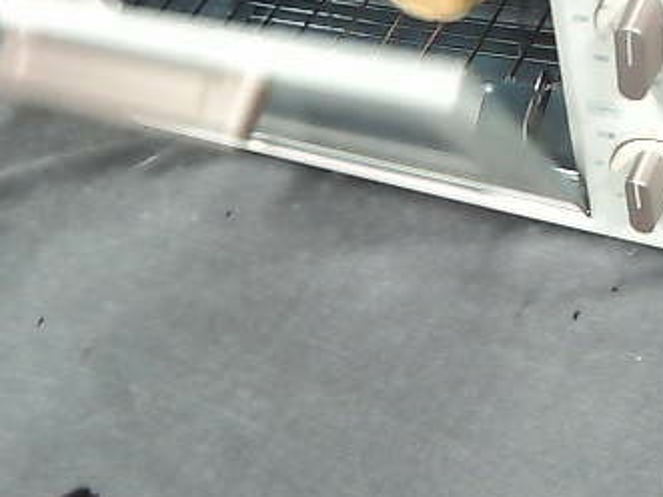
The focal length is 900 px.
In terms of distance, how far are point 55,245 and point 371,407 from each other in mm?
244

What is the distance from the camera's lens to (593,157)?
36.8cm

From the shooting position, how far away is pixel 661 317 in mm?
402

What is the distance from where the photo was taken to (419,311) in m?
0.447

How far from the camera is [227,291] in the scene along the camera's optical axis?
495 mm

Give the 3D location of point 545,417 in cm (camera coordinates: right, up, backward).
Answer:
(9.5, -7.5, -39.1)

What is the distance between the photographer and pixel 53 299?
534 millimetres

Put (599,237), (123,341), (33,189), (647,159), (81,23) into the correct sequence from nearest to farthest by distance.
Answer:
(647,159) < (81,23) < (599,237) < (123,341) < (33,189)

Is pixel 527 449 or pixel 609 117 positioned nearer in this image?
pixel 609 117

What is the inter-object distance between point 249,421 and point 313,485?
0.167 ft

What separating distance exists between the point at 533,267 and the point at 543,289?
1.5 centimetres

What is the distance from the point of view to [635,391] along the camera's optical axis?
385 millimetres

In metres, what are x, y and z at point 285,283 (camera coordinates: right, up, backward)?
(-0.025, -0.019, -0.486)

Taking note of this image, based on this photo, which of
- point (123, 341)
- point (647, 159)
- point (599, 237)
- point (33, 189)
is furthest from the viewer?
point (33, 189)

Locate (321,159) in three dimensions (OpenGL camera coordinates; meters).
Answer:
(-0.005, 0.049, -0.499)

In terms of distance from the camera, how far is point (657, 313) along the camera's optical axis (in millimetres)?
404

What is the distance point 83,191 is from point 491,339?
0.956 feet

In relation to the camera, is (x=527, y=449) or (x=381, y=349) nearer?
(x=527, y=449)

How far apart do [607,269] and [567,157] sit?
0.189 ft

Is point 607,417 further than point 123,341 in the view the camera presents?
No

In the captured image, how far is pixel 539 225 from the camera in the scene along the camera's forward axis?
45.5 centimetres

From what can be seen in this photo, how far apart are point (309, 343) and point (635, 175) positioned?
7.41 inches

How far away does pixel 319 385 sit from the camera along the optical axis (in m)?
0.440
